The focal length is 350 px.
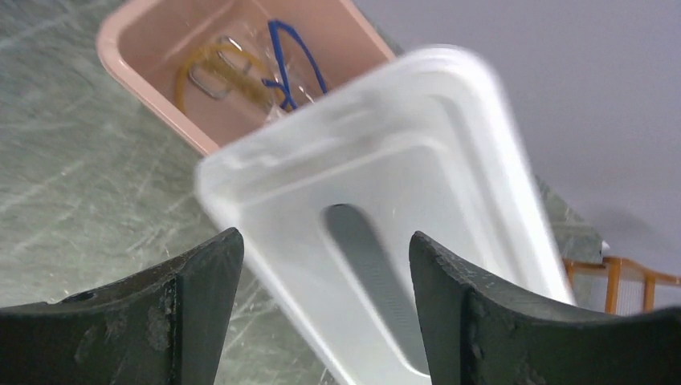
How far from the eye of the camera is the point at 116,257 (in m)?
0.36

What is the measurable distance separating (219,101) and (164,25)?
10.4 centimetres

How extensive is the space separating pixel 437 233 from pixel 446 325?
0.11 metres

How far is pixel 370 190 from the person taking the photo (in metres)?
0.21

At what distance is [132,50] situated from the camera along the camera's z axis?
32.7cm

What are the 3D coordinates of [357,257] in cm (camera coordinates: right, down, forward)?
(1.3, 4.5, 24.8)

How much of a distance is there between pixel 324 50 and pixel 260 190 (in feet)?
0.72

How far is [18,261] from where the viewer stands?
326mm

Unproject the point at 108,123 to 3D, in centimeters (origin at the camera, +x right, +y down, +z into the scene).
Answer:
(-24.7, -7.7, 36.7)

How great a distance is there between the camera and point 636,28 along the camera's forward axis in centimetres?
39.2

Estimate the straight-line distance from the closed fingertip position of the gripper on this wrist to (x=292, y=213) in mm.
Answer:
93

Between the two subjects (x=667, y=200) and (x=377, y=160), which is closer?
(x=377, y=160)

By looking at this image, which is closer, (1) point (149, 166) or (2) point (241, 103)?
(1) point (149, 166)

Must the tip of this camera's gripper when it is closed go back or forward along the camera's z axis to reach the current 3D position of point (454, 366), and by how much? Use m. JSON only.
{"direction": "back", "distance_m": 0.058}

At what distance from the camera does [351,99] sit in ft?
0.59

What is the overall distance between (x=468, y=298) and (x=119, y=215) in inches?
15.34

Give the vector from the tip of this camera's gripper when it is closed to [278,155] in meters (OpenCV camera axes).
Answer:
(-0.031, -0.041, 0.060)

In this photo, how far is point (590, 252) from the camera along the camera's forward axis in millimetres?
813

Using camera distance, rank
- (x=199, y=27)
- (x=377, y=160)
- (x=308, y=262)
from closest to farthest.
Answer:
(x=377, y=160)
(x=308, y=262)
(x=199, y=27)

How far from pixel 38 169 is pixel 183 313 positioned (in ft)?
1.18

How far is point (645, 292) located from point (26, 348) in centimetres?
83.7

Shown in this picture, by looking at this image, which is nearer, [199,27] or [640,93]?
[199,27]

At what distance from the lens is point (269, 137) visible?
20.3 cm

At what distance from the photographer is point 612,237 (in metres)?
0.82

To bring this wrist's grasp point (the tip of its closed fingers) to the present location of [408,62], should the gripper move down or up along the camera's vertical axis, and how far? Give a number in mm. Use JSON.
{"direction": "up", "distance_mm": 80}

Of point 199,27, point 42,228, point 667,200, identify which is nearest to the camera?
point 42,228

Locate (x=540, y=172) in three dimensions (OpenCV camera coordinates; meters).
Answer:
(0.419, -0.047, 0.719)
